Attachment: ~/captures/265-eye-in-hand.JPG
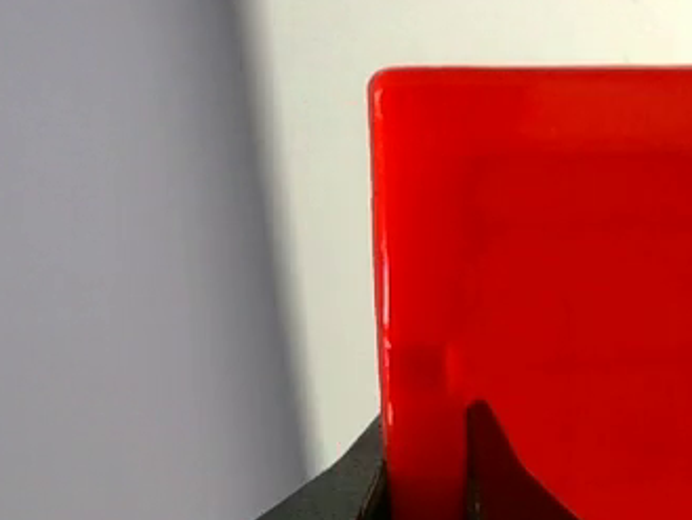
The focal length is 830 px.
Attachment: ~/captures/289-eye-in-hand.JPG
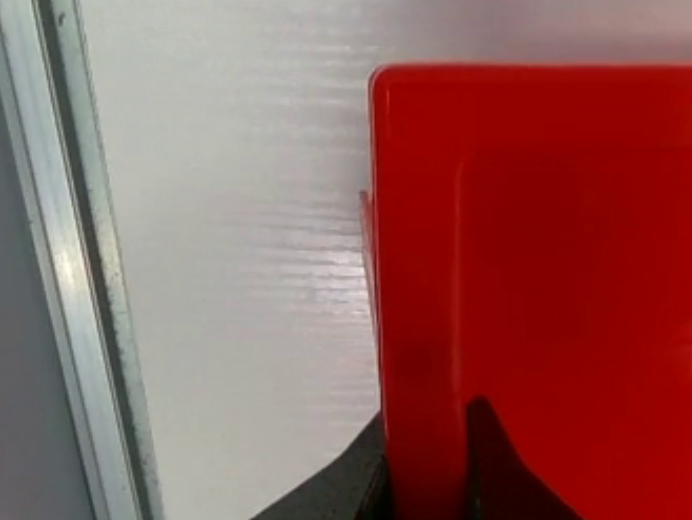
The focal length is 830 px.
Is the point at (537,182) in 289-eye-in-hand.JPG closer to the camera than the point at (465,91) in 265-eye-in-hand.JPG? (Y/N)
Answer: N
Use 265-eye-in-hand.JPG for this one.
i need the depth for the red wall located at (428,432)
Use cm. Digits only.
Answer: 10.2
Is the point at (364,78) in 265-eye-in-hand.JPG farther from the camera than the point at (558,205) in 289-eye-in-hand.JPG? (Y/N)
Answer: Y
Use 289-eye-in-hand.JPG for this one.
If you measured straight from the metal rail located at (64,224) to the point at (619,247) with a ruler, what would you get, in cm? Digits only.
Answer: 14.0
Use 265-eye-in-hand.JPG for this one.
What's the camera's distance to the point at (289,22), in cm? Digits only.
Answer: 46.3
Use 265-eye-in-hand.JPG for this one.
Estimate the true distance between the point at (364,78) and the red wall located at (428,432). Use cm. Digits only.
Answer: 34.0
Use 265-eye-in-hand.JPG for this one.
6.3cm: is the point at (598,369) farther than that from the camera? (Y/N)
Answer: Y
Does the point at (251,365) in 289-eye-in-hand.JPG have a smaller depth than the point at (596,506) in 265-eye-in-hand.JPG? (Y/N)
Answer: N
